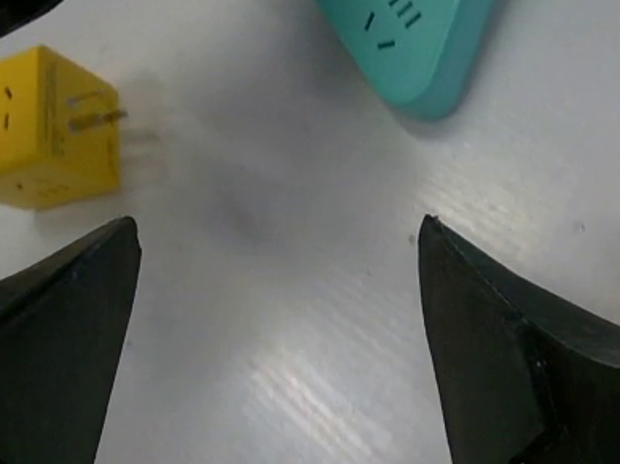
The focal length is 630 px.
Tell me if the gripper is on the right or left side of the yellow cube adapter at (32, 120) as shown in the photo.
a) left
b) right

b

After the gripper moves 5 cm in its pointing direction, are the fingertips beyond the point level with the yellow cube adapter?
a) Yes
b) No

b

